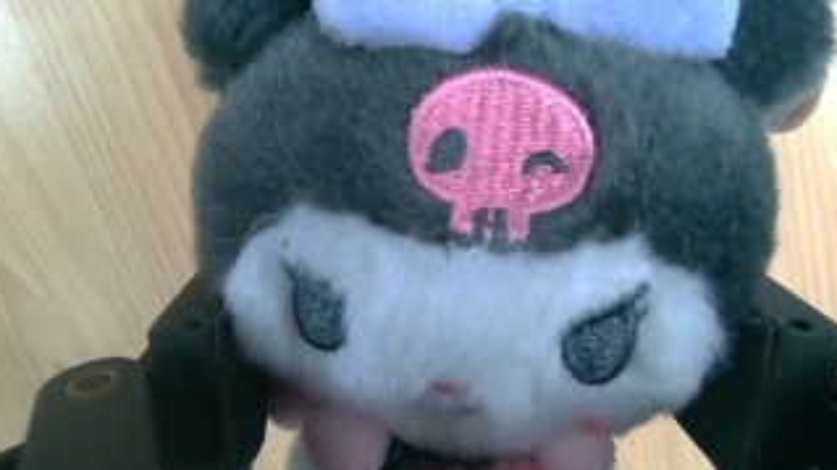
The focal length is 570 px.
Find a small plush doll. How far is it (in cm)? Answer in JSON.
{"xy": [486, 203], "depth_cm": 5.9}
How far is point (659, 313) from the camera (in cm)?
6.5
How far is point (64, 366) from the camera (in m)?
0.29
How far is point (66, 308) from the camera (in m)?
0.28
